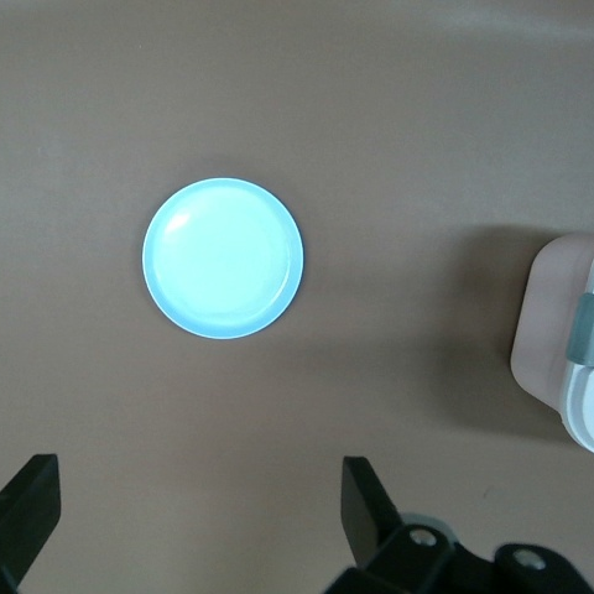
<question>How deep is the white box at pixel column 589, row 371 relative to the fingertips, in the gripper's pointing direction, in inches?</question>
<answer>10.7 in</answer>
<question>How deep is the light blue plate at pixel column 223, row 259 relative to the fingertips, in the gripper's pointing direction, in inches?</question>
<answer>16.3 in</answer>
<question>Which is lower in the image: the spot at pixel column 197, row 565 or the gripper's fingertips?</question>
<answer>the spot at pixel column 197, row 565</answer>
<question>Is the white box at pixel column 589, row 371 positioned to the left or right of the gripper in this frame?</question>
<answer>right</answer>
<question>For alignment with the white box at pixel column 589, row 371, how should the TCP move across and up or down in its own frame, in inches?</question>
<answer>right by 13.4 in, down by 1.0 in</answer>
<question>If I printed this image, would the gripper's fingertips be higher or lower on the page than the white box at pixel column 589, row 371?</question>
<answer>lower</answer>
